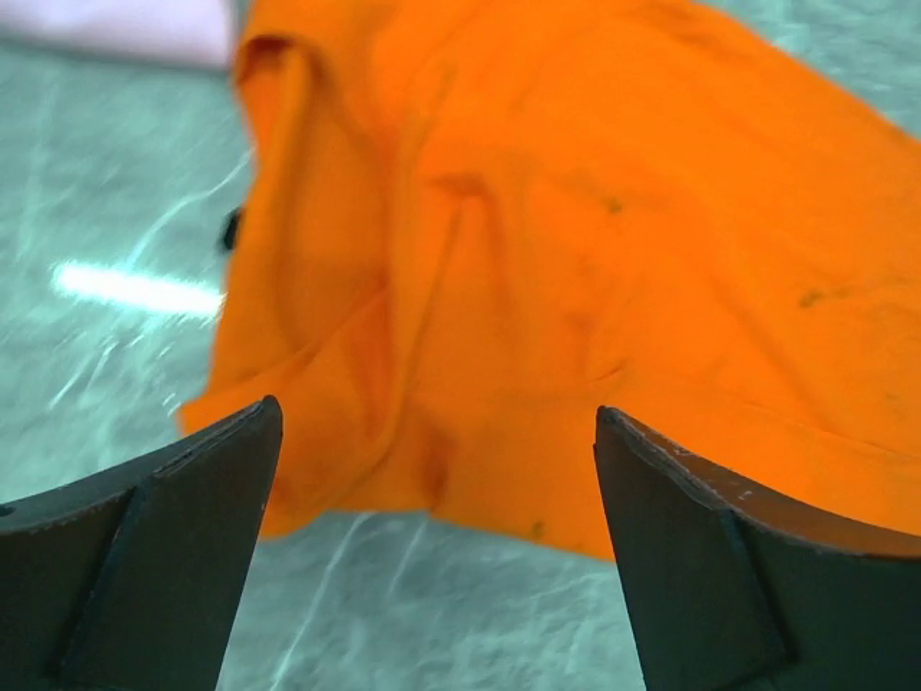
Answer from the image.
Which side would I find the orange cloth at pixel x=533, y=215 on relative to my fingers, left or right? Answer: right
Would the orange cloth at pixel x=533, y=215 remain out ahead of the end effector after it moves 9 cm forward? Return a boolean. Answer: true
